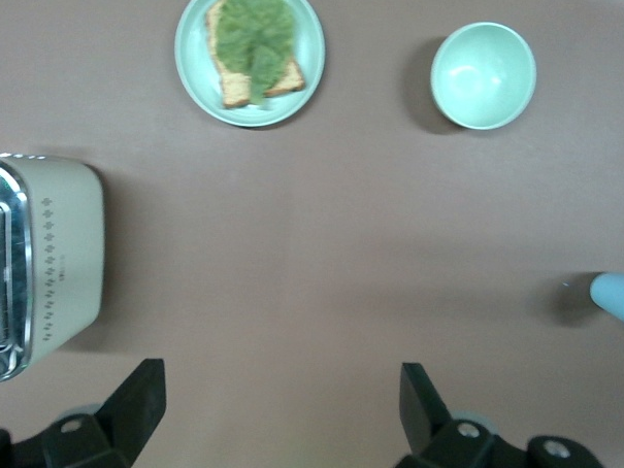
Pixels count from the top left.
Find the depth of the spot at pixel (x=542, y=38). 56.9 centimetres
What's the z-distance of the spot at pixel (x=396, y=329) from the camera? 62.3 centimetres
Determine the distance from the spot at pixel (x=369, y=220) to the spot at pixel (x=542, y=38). 35.6 centimetres
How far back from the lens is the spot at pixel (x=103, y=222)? 58.7 centimetres
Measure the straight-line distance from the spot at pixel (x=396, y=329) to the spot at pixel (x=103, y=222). 47.2 centimetres
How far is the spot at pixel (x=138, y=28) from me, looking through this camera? 55.3 centimetres
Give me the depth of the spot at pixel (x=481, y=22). 56.7 centimetres
